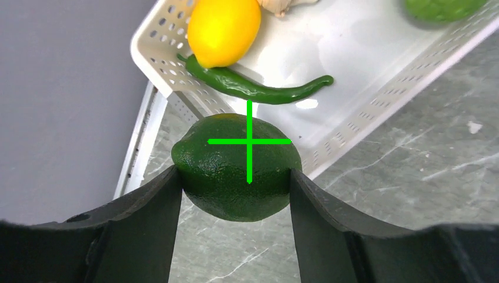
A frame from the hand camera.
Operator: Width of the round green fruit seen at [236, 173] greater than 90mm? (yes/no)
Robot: No
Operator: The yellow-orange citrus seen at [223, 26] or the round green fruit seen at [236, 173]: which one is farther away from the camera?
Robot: The yellow-orange citrus
